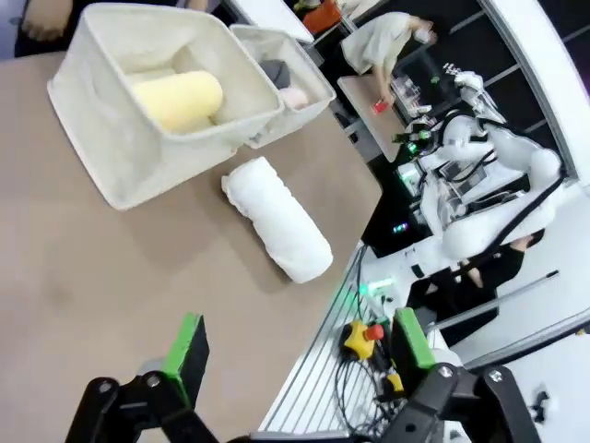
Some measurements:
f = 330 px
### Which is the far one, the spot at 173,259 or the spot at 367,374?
the spot at 367,374

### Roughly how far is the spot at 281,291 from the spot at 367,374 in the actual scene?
503 mm

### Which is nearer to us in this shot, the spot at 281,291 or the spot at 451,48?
the spot at 281,291

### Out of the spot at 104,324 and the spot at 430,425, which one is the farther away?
the spot at 104,324

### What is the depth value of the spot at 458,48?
3430 mm

